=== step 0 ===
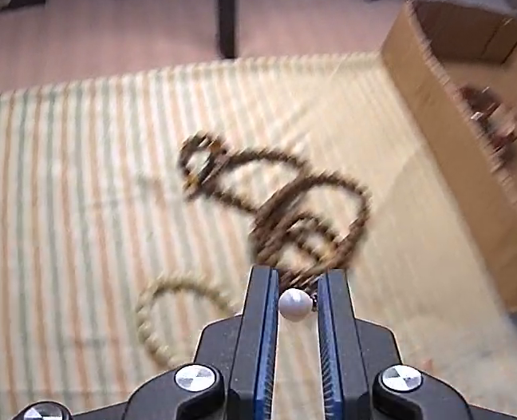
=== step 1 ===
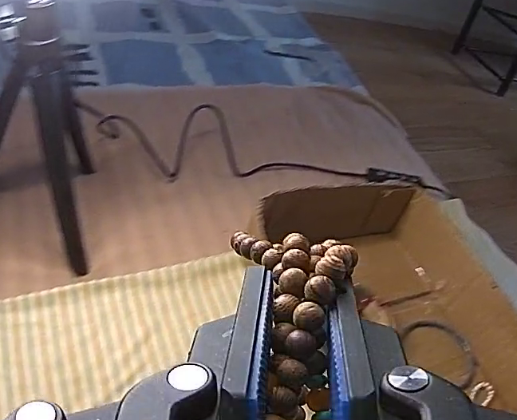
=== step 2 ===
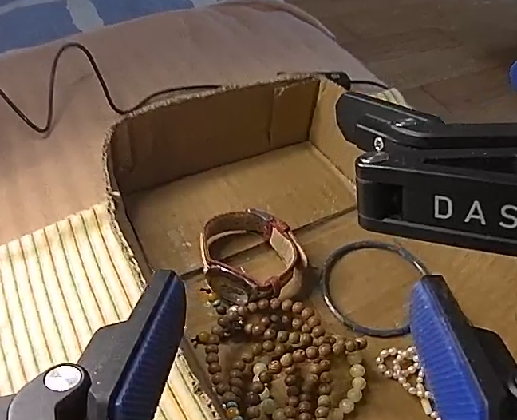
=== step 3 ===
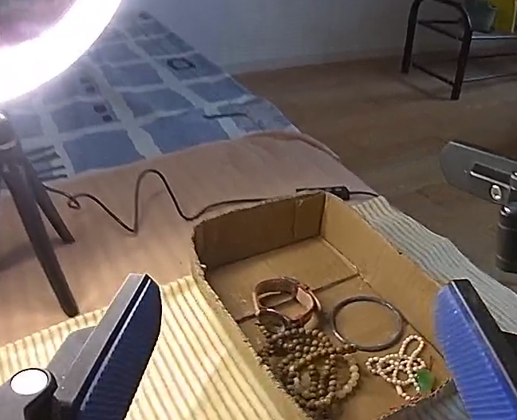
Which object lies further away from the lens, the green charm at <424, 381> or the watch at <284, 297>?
watch
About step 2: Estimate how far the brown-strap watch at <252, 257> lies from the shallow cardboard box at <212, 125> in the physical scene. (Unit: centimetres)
9.5
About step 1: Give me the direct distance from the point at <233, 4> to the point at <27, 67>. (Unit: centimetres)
64.0
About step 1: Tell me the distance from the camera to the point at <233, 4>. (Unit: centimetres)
85.5
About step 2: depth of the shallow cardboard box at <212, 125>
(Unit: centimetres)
33.4
